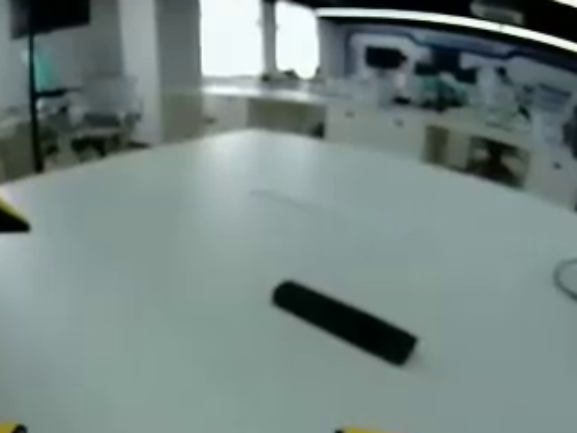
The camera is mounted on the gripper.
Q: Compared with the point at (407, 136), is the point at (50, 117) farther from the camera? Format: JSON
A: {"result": false}
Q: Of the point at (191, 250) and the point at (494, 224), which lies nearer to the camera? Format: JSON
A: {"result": "point at (191, 250)"}
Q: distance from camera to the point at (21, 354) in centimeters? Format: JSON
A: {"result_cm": 26}
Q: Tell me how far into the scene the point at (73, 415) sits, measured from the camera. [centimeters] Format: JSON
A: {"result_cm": 21}
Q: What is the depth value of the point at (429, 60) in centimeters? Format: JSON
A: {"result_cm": 424}
